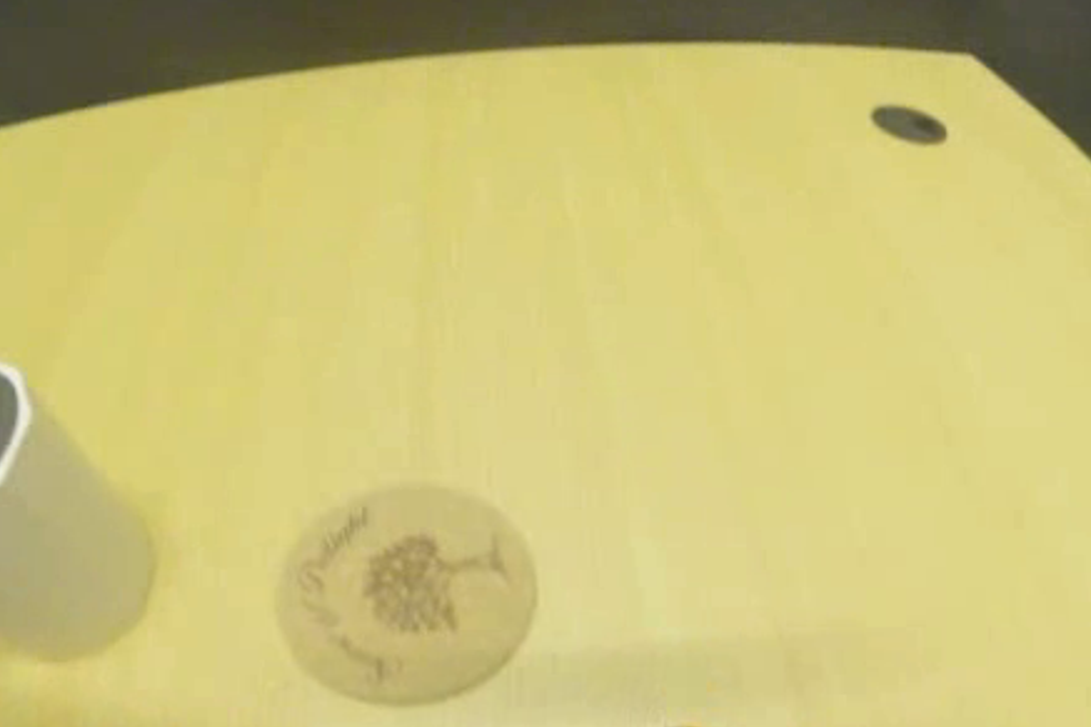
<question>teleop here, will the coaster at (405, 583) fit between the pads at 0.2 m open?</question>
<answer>yes</answer>
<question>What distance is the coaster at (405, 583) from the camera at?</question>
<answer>11.2 in</answer>
